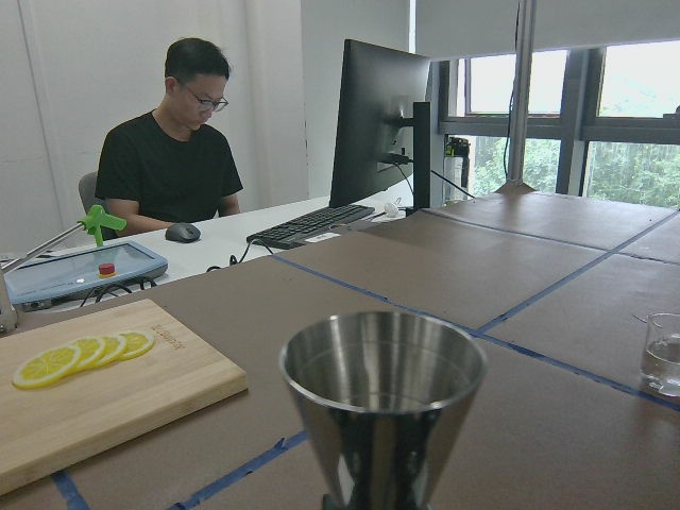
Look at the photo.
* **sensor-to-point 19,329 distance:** 55.8 centimeters
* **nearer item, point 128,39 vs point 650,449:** point 650,449
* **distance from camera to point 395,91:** 110.7 centimeters
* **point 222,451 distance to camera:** 37.4 centimeters
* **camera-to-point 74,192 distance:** 235.8 centimeters
